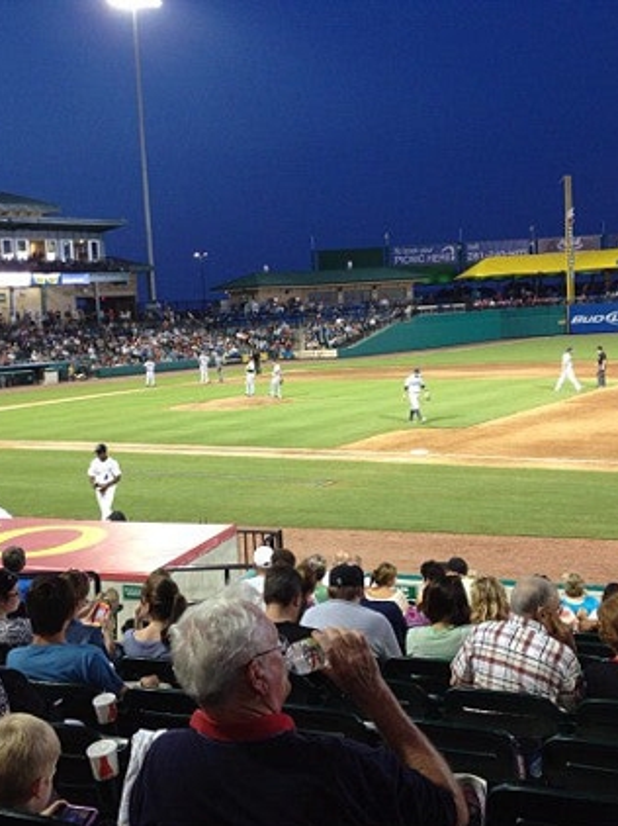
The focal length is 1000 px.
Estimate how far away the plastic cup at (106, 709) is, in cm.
457.4
